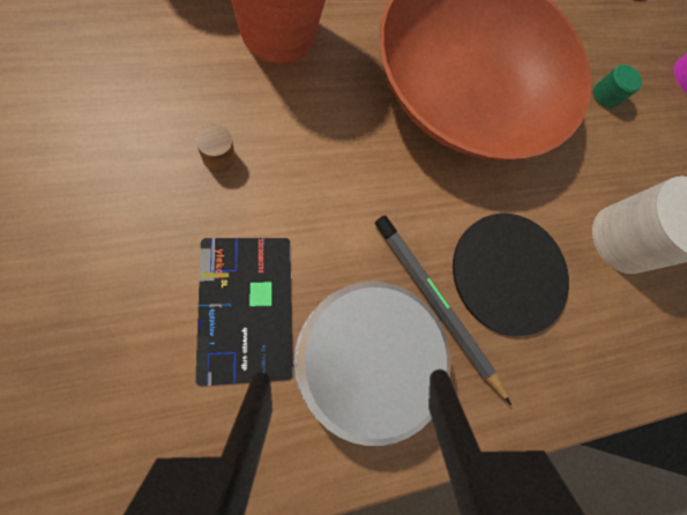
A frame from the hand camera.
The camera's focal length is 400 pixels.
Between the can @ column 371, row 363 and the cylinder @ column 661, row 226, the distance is 197 mm.
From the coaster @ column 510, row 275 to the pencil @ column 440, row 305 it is 59 mm.
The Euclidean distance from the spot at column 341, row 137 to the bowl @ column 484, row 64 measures 134 mm.
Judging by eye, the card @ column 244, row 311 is 240 mm from the camera.
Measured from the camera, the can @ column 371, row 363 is 211 mm away.
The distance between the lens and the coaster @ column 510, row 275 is 270 mm.
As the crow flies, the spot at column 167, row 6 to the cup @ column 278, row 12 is 101 mm.
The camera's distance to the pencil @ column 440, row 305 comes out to 252 mm.
